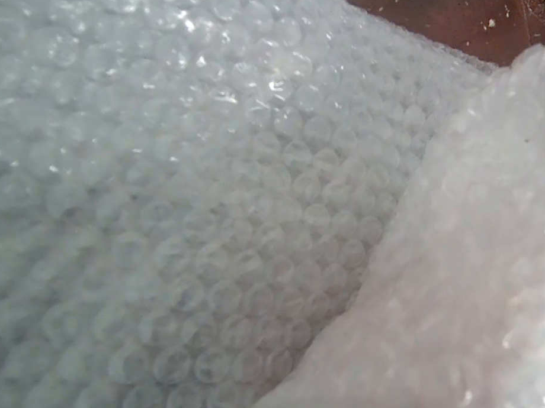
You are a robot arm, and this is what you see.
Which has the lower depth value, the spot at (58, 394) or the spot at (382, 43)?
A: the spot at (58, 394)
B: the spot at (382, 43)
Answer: A
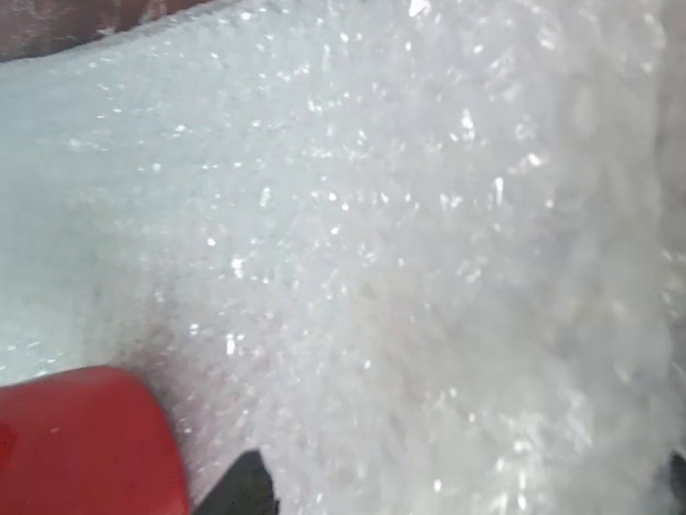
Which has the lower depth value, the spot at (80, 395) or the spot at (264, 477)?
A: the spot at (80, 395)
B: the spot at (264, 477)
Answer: B
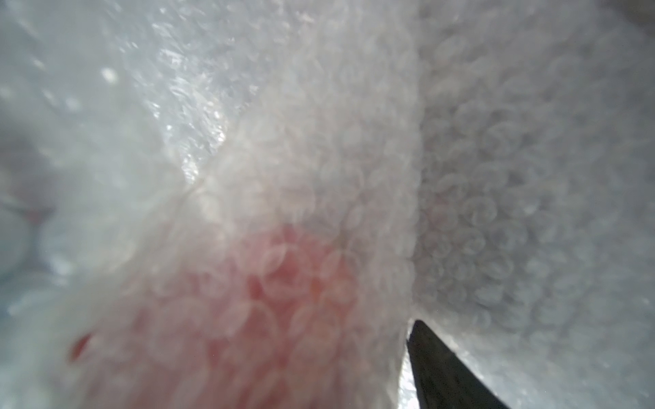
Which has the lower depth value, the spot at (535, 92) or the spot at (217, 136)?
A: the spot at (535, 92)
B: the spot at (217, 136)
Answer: A
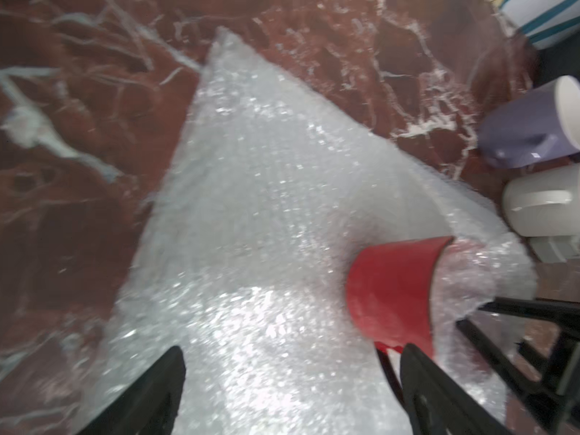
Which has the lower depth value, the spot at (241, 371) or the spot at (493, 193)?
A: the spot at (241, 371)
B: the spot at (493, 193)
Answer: A
